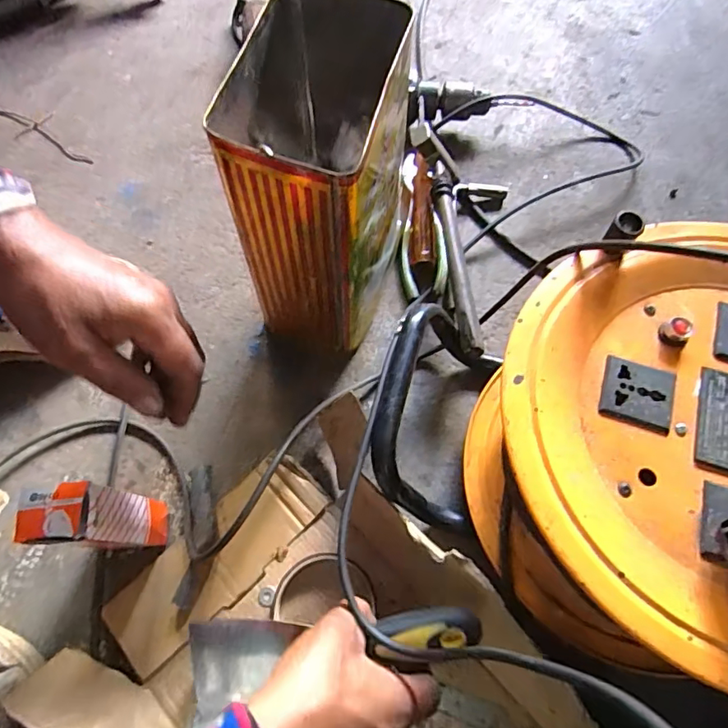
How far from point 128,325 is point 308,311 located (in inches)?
7.76

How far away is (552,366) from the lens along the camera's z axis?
326mm

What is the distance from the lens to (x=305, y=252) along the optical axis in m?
0.388

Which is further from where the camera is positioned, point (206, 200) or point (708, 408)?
point (206, 200)

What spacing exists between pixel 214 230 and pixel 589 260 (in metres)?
0.417

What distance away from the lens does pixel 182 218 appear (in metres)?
0.607

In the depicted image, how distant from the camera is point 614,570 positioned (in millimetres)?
273

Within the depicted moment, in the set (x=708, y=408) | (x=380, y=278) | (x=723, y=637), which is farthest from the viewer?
(x=380, y=278)

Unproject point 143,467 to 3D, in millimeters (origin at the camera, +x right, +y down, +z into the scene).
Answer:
(-205, 96, 485)

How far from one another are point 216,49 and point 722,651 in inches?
33.96

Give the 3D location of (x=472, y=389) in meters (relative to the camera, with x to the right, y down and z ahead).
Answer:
(0.106, 0.025, 0.510)

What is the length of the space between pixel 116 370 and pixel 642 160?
2.029 feet

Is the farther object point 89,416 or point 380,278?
point 380,278

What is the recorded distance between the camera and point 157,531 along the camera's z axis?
0.440m

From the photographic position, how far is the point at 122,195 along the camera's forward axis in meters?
0.625

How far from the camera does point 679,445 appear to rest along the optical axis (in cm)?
31.2

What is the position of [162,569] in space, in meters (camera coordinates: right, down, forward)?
(-0.170, 0.173, 0.442)

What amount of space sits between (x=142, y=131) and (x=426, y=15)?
43.4cm

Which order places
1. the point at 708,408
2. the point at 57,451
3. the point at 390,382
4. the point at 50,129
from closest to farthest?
the point at 708,408
the point at 390,382
the point at 57,451
the point at 50,129

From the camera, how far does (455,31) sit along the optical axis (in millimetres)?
750

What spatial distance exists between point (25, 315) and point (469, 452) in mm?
346

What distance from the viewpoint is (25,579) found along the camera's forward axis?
0.453m

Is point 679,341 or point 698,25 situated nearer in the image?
point 679,341
